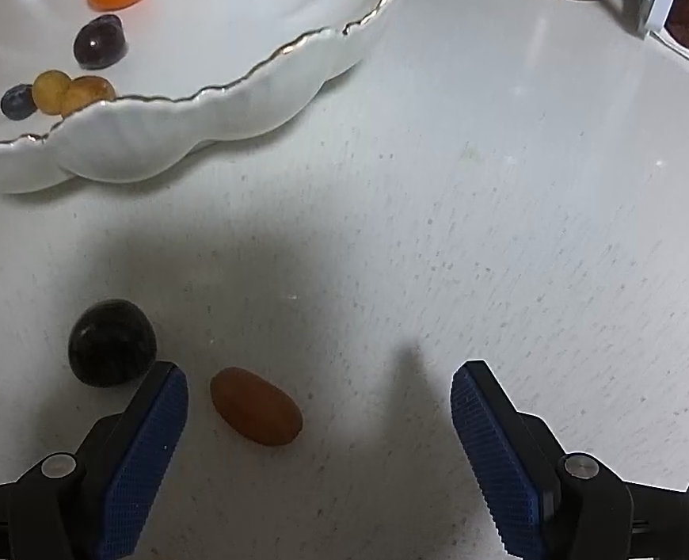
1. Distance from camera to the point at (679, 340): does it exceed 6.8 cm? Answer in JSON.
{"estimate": true}
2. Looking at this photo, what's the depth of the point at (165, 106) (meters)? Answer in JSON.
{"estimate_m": 0.121}
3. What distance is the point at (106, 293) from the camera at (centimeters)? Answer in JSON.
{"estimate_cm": 16.2}
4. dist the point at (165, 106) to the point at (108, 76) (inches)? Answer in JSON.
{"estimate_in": 5.4}
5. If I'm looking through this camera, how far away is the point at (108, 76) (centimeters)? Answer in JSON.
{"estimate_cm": 22.0}
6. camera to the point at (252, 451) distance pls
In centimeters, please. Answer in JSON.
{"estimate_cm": 13.8}
